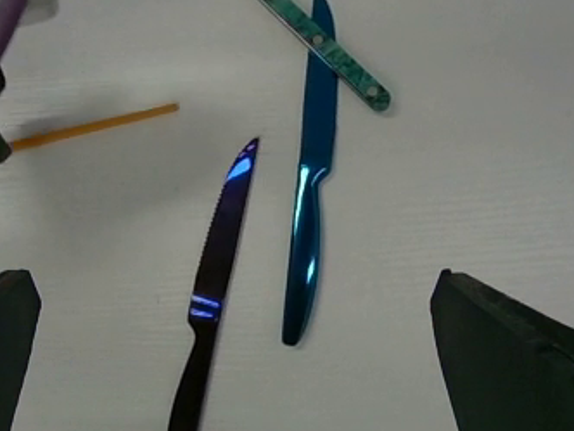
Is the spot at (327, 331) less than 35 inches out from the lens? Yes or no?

Yes

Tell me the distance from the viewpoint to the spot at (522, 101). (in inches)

Approximately 15.5 inches

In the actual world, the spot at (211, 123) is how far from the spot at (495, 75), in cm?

Approximately 16.7 centimetres

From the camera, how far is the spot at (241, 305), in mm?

Approximately 398 millimetres

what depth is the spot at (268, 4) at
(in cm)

Approximately 41.0 centimetres

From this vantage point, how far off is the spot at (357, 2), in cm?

Approximately 41.2 centimetres

